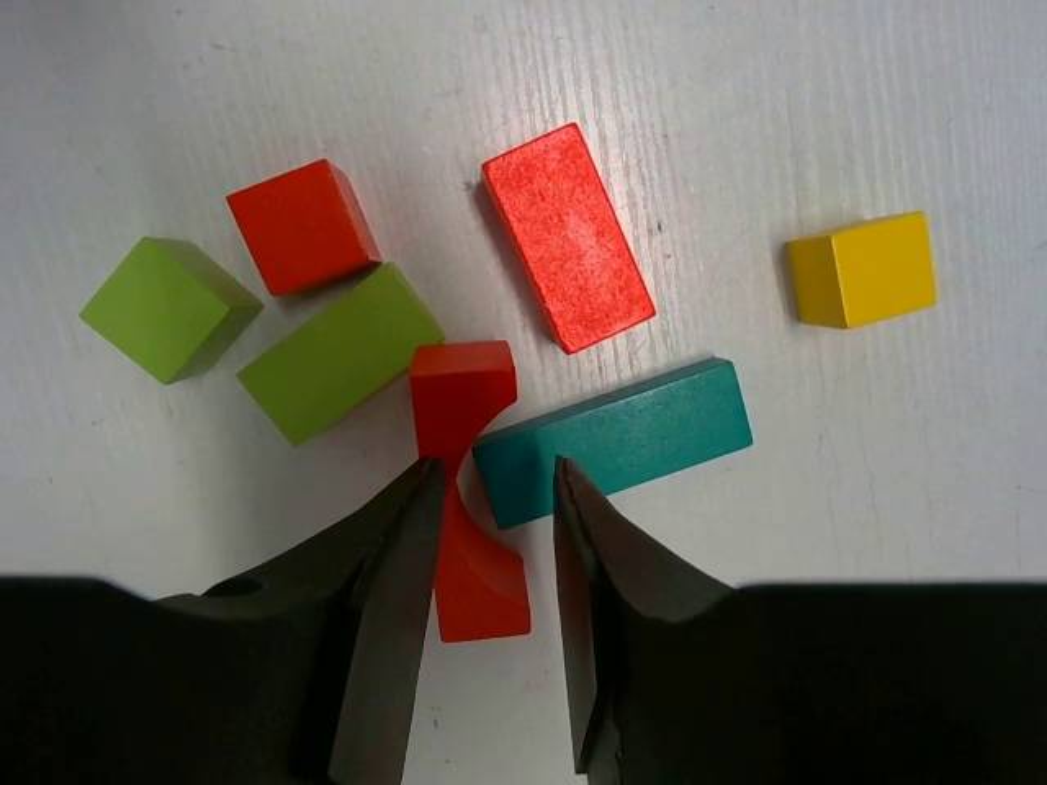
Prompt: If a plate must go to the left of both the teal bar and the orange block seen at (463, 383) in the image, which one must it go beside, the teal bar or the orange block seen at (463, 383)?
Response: the orange block

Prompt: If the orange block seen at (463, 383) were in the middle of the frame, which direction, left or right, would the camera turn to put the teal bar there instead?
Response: right

